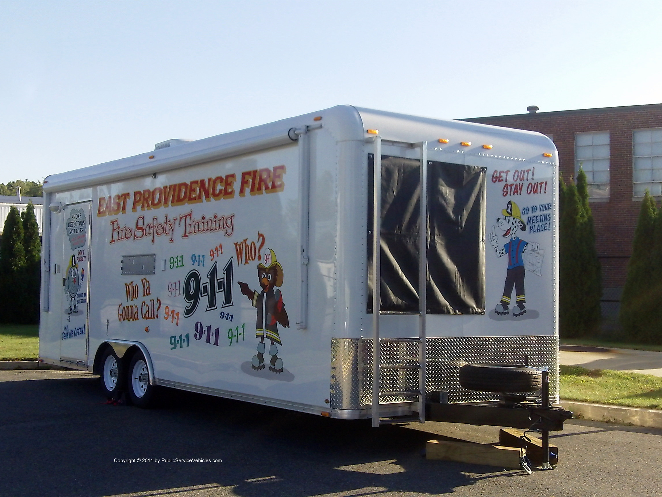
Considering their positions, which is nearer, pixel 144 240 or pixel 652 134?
pixel 144 240

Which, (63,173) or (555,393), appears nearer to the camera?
(555,393)

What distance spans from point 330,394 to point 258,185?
2261 mm

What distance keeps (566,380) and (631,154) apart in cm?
1229

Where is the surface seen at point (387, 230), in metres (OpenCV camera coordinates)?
(0.49, -0.15, 6.79)

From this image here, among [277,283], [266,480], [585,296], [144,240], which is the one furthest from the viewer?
[585,296]

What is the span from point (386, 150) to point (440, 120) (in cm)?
77

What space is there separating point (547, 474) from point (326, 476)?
1.83 metres

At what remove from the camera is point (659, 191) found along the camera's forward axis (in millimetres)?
21428

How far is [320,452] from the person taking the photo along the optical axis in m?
7.34

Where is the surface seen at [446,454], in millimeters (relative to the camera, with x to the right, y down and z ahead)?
(1013, 1798, 6901)

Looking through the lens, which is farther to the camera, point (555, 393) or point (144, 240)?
point (144, 240)

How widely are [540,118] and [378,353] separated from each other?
17.9 metres

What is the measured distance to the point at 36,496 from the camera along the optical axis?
19.0 ft

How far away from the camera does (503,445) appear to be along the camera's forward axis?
7080 millimetres

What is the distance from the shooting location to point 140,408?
9.53 m

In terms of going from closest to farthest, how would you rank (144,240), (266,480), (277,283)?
(266,480) < (277,283) < (144,240)

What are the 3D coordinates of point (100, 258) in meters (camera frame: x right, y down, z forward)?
(-2.99, 0.12, 10.27)

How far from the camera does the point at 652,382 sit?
35.8 ft

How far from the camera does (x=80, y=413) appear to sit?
30.5 feet

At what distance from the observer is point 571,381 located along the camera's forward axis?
11270 millimetres

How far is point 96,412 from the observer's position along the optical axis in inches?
367

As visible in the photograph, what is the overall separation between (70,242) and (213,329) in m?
3.72
